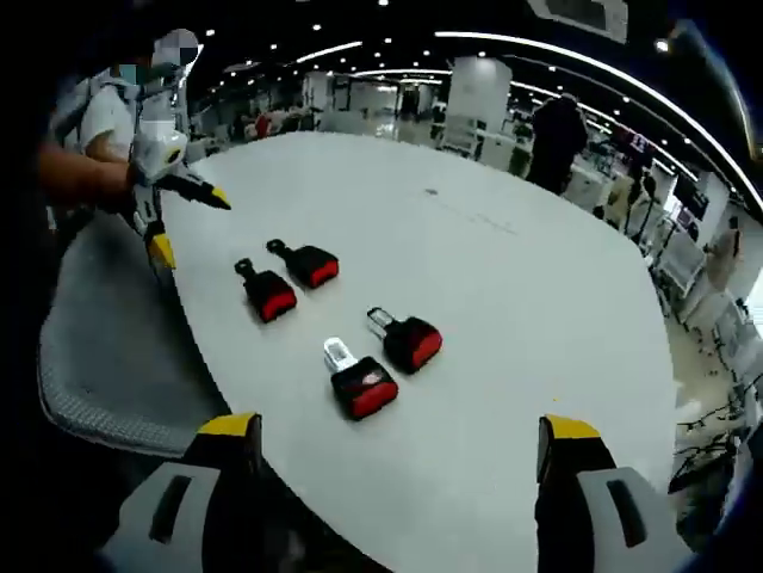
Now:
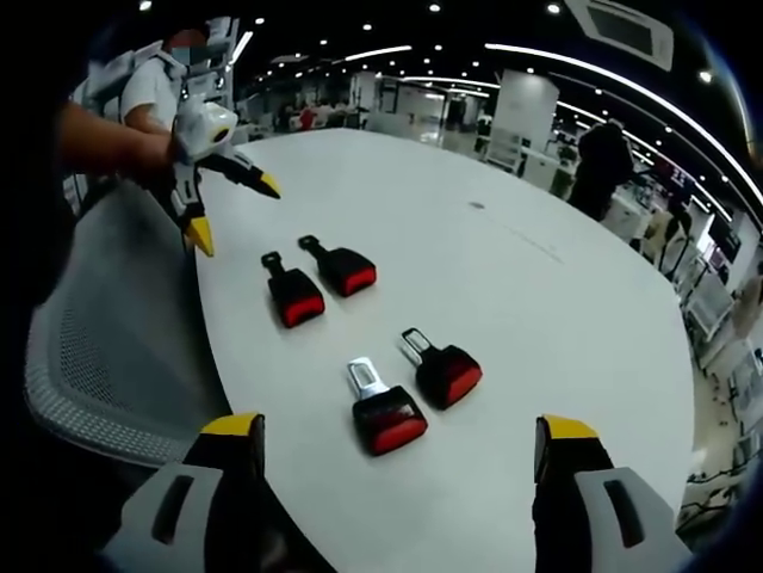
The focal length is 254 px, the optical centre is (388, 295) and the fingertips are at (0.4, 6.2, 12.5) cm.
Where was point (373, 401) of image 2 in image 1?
[348, 374]
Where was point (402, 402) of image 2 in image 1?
[374, 371]
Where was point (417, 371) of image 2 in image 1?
[384, 343]
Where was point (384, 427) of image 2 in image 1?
[360, 395]
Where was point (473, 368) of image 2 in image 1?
[434, 334]
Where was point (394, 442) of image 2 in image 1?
[370, 407]
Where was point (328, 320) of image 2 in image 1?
[300, 311]
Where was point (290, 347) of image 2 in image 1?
[269, 340]
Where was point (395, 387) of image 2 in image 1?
[365, 358]
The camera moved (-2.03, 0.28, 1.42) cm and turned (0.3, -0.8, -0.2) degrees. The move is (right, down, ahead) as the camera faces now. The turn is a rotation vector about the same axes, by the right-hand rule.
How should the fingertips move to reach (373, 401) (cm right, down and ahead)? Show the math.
Match in image 1: (348, 374)
Lens distortion: too large to triangulate
Depth by eye ~ 19.3 cm
Right of the camera ~ -1.3 cm
Down from the camera ~ 8.6 cm
Offset = (right, down, depth) - fingertips = (-1.3, 8.6, 19.3) - (0.4, 6.2, 12.5) = (-1.7, 2.4, 6.8) cm
Is that point where the fingertips would close? no
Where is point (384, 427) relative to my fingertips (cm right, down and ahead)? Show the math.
Match in image 1: (360, 395)
Lens distortion: too large to triangulate
Depth by eye ~ 17.5 cm
Right of the camera ~ -0.3 cm
Down from the camera ~ 10.1 cm
Offset = (right, down, depth) - fingertips = (-0.3, 10.1, 17.5) - (0.4, 6.2, 12.5) = (-0.7, 3.9, 5.0) cm
Is that point where the fingertips would close? no
